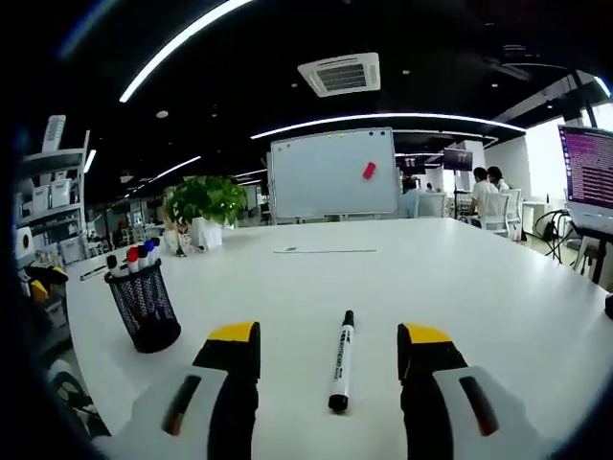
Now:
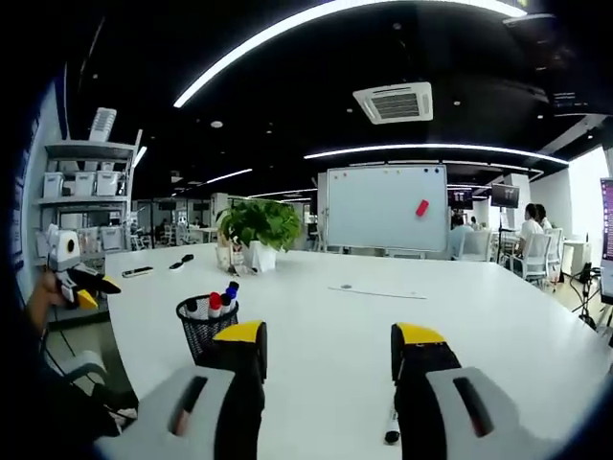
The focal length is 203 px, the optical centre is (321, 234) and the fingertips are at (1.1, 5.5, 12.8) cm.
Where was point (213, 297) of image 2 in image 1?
[132, 253]
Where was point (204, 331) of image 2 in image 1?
[127, 288]
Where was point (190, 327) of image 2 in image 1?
[115, 289]
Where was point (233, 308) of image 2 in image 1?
[153, 261]
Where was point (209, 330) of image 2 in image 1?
[132, 286]
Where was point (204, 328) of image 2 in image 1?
[127, 285]
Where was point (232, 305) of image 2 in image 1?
[151, 258]
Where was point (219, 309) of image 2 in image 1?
[136, 261]
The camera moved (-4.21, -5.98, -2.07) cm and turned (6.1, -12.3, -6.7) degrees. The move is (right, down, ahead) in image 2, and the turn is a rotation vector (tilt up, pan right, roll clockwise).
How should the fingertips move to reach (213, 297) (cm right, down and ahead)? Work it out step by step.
In image 1: (132, 253)
Lens distortion: too large to triangulate
Depth by eye ≈ 19.6 cm
Right of the camera ≈ -12.1 cm
Down from the camera ≈ 7.2 cm
From the fingertips = (right, down, depth) − fingertips = (-12.1, 7.2, 19.6) − (1.1, 5.5, 12.8) = (-13.2, 1.7, 6.8) cm
Would the fingertips close on that exact spot? no
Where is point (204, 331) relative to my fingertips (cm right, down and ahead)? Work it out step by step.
In image 1: (127, 288)
Lens distortion: too large to triangulate
Depth by eye ≈ 18.5 cm
Right of the camera ≈ -13.5 cm
Down from the camera ≈ 11.2 cm
From the fingertips = (right, down, depth) − fingertips = (-13.5, 11.2, 18.5) − (1.1, 5.5, 12.8) = (-14.6, 5.7, 5.7) cm
Would the fingertips close on that exact spot? no
